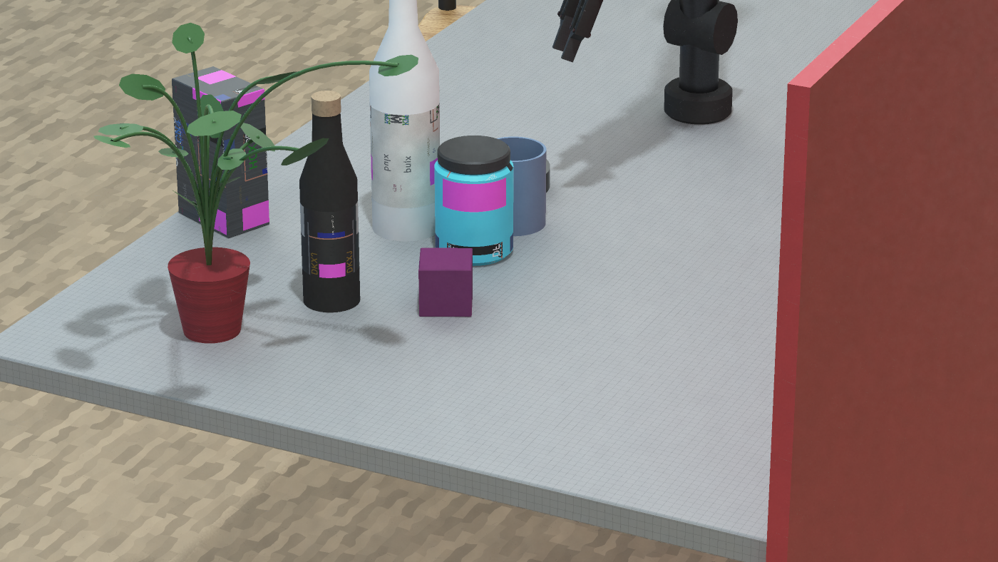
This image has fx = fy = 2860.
Ranking the point at (x=213, y=143) and the point at (x=631, y=498) by depth, the farther comes out as the point at (x=213, y=143).
The point at (x=475, y=100) sits 3.5 m from the camera.
The distance from the camera to the cube near (x=445, y=282) is 3.0 m.
